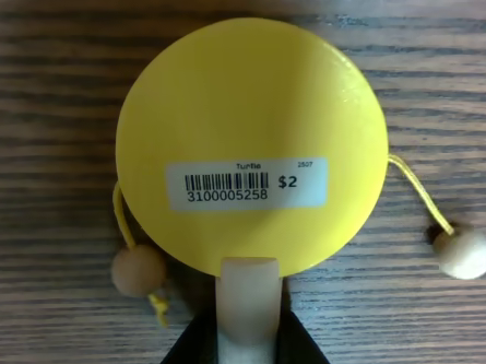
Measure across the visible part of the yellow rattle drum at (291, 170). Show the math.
True span ≈ 4.8 cm
Edge pixels: (275, 21), (303, 270)
Span in pixels = √((303 - 275)² + (270 - 21)²) = 251 px
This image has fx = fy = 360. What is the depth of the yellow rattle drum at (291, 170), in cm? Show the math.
Depth = focal length × true span / span in pixels = 360 × 4.8 / 251 = 6.9 cm
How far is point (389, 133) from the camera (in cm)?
7.6
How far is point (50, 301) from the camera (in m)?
0.093
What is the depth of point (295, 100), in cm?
6.2
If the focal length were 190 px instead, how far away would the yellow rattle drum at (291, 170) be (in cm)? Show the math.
Depth = focal length × true span / span in pixels = 190 × 4.8 / 251 = 3.6 cm
